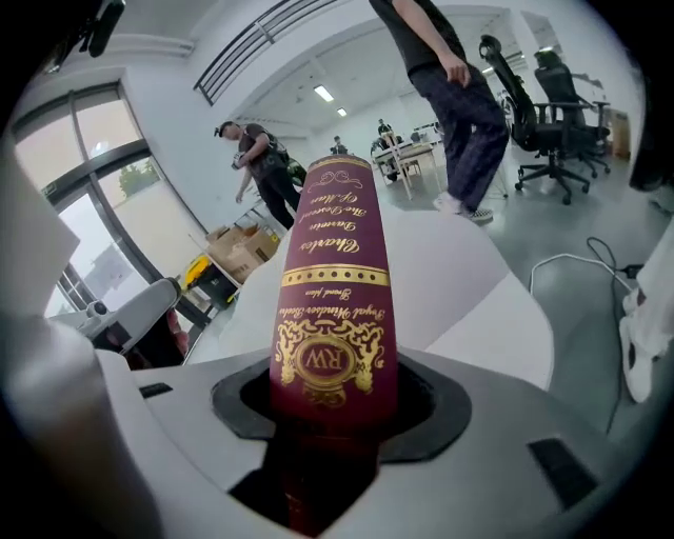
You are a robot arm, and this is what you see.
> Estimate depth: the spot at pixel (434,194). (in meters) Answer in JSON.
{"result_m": 1.35}
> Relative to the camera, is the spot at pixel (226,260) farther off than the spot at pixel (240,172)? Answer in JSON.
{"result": false}
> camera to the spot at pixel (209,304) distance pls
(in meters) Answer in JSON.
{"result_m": 1.81}
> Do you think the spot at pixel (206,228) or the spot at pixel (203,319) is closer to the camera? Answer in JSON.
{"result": "spot at pixel (203,319)"}
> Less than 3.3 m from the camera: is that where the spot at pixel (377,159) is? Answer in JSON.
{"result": true}
